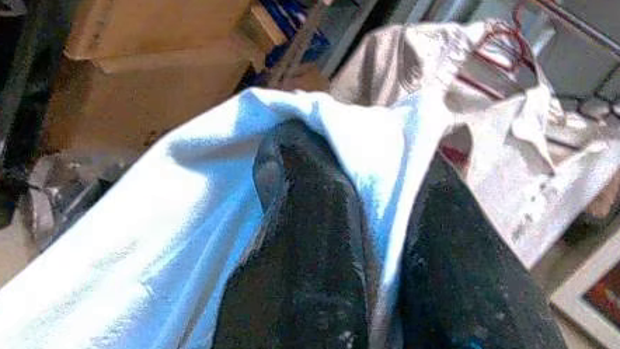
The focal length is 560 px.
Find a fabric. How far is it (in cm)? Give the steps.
Pixel: (536, 161)
Opposite edges: (394, 26), (591, 200)
Apparent span = sqrt((591 - 394)^2 + (200 - 26)^2) = 263 px
Real span: about 40.0 cm
Depth = focal length * real span / apparent span = 560 * 40.0 / 263 = 85.2 cm
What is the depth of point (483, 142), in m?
0.81
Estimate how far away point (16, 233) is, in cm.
114.1
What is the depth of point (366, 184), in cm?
7.4
